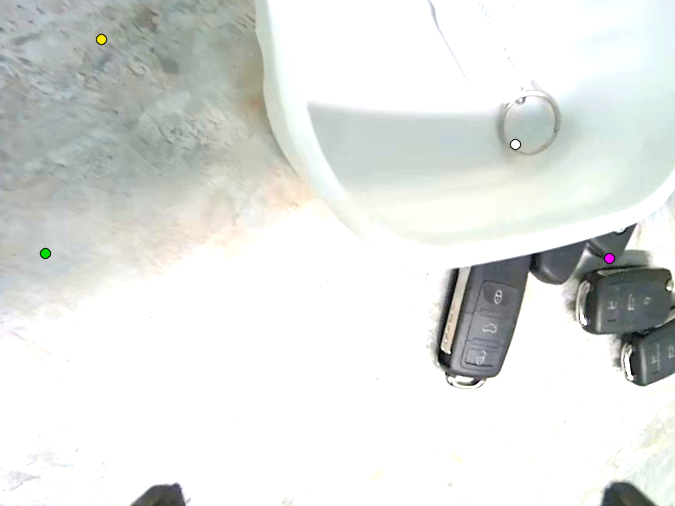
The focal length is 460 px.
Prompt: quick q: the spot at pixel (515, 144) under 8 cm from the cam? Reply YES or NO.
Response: NO.

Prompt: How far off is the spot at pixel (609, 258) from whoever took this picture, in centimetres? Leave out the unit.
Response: 22.8

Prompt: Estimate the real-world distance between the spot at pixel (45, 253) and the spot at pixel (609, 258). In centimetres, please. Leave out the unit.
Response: 24.4

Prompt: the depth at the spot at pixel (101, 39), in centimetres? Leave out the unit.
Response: 14.3

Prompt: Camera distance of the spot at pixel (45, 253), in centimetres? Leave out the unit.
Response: 14.9

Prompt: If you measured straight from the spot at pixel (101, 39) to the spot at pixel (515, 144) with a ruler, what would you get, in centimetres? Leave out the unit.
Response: 16.0

